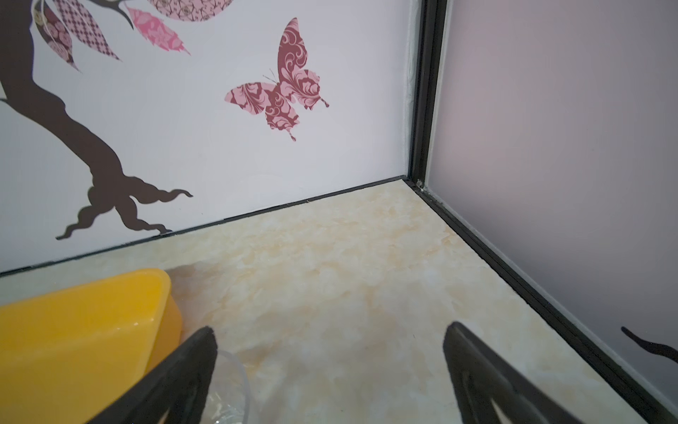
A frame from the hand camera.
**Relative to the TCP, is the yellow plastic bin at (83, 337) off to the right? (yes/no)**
No.

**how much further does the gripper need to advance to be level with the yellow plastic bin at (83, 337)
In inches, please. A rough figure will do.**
5 inches.

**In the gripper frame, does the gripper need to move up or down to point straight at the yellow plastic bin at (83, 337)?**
Down.

